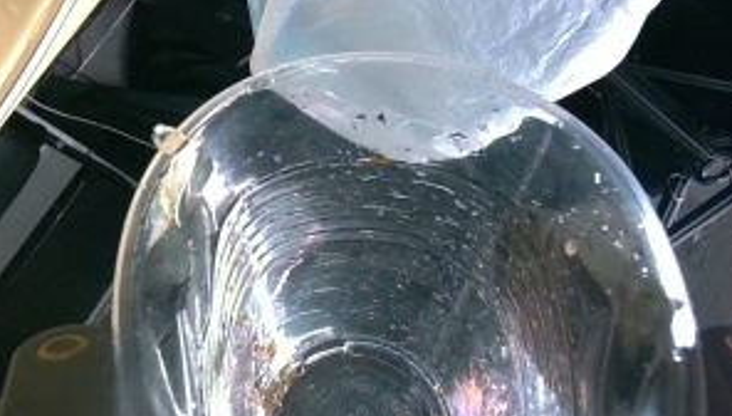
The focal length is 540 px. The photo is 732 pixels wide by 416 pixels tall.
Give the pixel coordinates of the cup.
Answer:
[394, 320]

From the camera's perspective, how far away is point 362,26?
21.8 centimetres

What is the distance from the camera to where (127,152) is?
201.1 cm

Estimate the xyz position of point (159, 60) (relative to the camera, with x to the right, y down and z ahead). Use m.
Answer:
(-0.891, -0.635, 2.247)

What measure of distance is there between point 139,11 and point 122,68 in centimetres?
26.4

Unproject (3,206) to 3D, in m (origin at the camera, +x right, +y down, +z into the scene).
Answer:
(-0.870, -0.003, 1.219)

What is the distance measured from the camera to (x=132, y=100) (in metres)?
2.113

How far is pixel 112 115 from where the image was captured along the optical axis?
2.032 metres

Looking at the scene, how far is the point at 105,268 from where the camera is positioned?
3.278 feet

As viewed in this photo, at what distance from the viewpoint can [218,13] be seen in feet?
5.677

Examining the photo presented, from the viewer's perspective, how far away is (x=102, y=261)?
1000 mm

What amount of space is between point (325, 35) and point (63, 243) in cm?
97.1

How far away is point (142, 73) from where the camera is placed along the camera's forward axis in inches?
87.75
